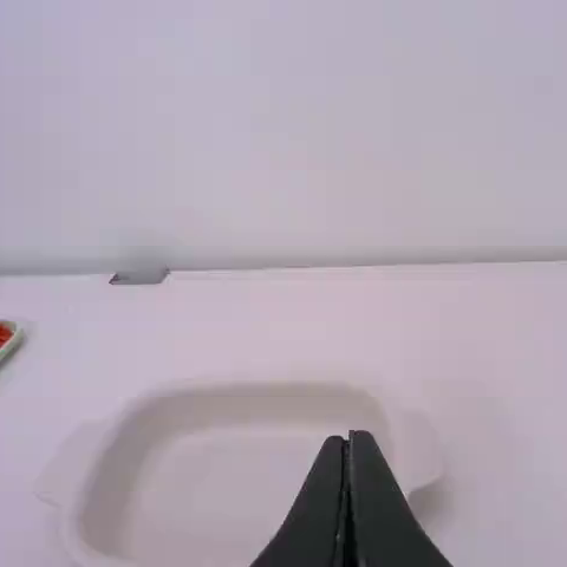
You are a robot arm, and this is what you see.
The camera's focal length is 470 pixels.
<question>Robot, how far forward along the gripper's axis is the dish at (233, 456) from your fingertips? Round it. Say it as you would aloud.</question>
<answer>seven inches</answer>
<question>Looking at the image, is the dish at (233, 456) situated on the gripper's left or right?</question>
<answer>left</answer>
